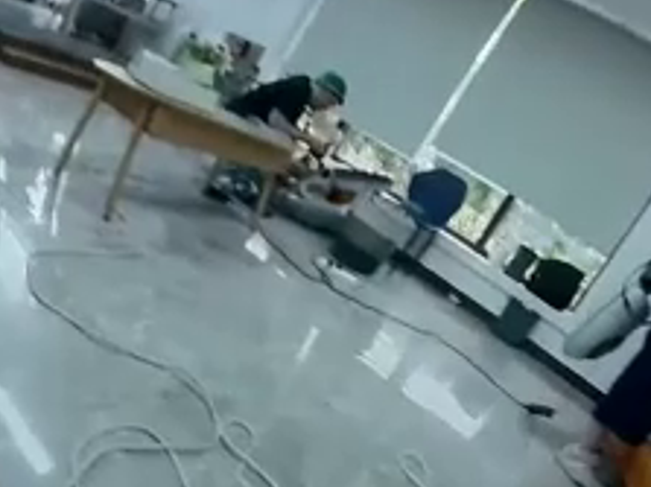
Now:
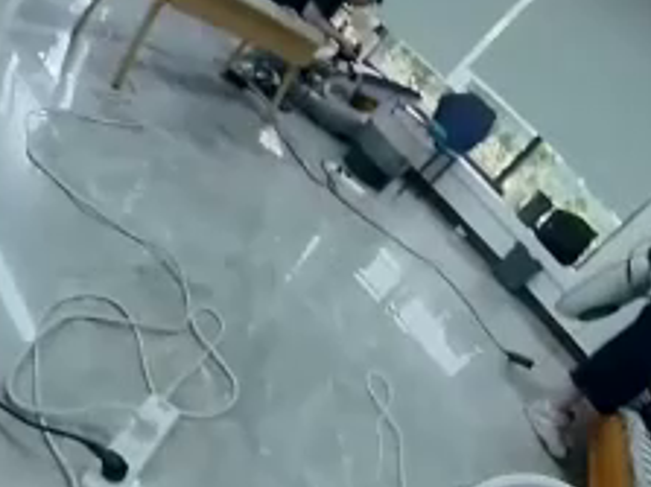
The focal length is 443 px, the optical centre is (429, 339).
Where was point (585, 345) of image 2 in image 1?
[599, 383]
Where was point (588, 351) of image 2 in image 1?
[603, 388]
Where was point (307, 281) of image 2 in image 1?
[323, 376]
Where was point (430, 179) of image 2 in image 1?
[416, 255]
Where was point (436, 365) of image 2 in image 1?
[455, 431]
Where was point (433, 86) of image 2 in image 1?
[401, 168]
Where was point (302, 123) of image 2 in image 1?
[285, 226]
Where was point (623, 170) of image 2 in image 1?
[595, 208]
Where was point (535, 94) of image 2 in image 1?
[499, 156]
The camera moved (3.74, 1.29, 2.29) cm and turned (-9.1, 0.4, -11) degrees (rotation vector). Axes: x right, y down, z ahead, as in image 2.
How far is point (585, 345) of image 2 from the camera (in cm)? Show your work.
In image 1: (599, 383)
Lens distortion: small
With the camera's turn undone = (599, 383) rotated by (9.1, -0.4, 11) degrees = (589, 344)
Shift in x = 589 - 585 = 4 px, too small to triangulate
Depth by eye ≈ 321.8 cm
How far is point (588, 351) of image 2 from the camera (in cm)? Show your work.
In image 1: (603, 388)
Lens distortion: too large to triangulate
Depth by eye ≈ 321.7 cm
